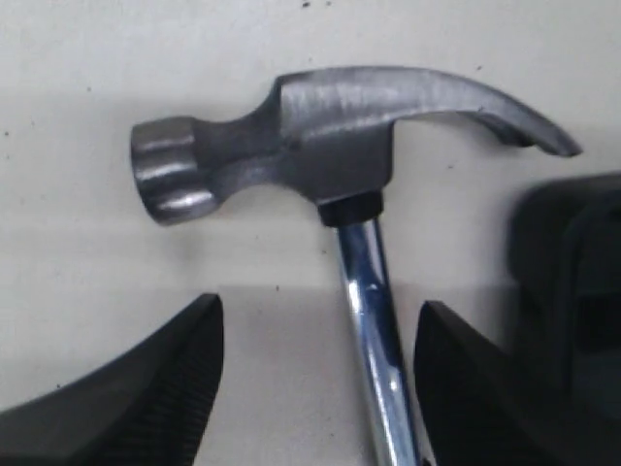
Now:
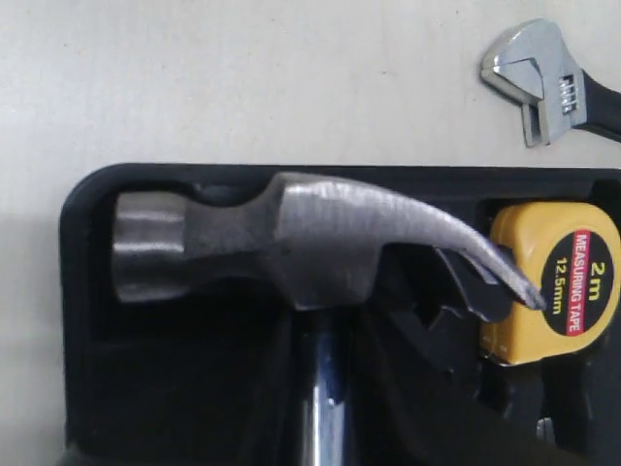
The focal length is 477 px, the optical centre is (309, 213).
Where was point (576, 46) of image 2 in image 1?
out of view
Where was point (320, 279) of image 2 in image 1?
moved
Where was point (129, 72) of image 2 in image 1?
[553, 83]
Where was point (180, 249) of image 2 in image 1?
moved
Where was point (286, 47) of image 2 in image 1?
out of view
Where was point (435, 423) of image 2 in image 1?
on the gripper
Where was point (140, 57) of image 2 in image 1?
[563, 67]
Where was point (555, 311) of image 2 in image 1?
out of view
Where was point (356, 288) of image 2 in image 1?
moved
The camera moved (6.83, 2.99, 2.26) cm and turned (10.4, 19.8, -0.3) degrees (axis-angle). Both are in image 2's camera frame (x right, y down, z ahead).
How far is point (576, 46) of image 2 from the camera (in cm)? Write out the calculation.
Match in image 1: out of view, so can't triangulate
Depth ≈ 23.3 cm
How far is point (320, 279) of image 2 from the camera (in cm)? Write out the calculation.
Match in image 1: it moved, so can't triangulate
Depth ≈ 9.7 cm
